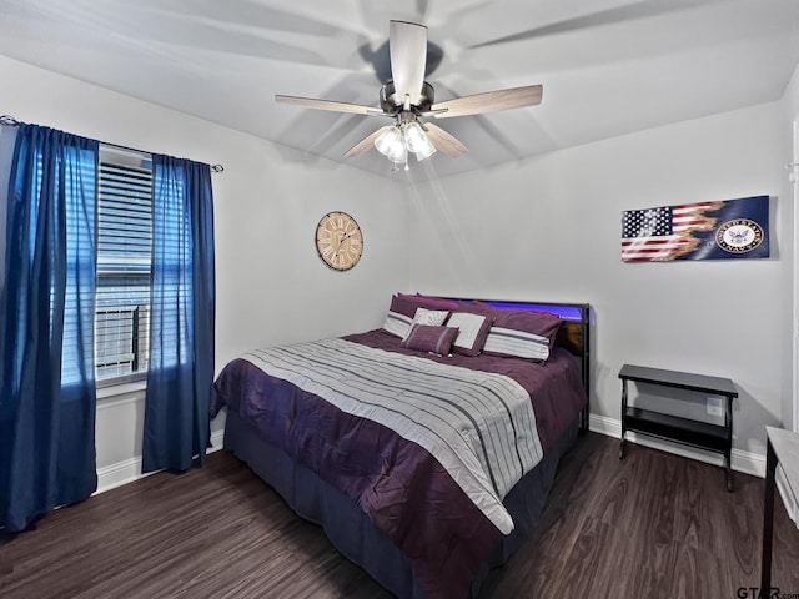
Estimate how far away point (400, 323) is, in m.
3.619
